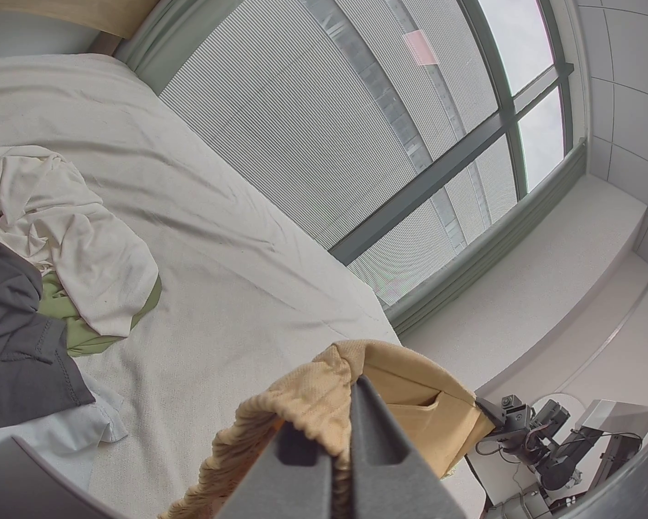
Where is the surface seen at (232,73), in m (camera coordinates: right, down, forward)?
(-0.415, -0.813, 0.838)

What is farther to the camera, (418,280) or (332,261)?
(418,280)

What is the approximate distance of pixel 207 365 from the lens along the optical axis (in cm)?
31.1

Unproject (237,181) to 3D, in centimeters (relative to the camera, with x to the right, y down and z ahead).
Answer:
(-36.0, -32.1, 92.1)

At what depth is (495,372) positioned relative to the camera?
1492 mm

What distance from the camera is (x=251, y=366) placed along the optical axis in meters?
0.376

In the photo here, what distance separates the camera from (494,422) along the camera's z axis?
0.283 metres

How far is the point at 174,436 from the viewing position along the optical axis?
0.202m

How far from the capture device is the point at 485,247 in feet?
5.564

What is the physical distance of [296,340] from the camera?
1.739 feet

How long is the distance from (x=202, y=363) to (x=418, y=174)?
5.090 feet

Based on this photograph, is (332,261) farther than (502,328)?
No

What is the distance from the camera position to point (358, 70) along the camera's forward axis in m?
0.964

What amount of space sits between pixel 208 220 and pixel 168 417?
1.475 ft

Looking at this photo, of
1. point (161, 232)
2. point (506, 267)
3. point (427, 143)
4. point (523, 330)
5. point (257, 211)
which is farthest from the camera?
point (506, 267)

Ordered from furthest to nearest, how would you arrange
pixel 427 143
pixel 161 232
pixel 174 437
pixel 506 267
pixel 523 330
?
pixel 506 267 > pixel 523 330 > pixel 427 143 > pixel 161 232 > pixel 174 437

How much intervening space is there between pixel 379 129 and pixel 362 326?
1034 millimetres

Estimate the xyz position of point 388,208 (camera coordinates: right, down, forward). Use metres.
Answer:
(0.417, -0.329, 1.480)

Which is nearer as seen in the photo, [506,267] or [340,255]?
[340,255]

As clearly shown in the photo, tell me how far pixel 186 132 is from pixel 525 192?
2555 millimetres

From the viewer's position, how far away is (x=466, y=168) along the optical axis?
4.514 ft

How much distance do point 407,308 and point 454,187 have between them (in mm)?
1002

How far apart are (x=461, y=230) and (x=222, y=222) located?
5.649 feet
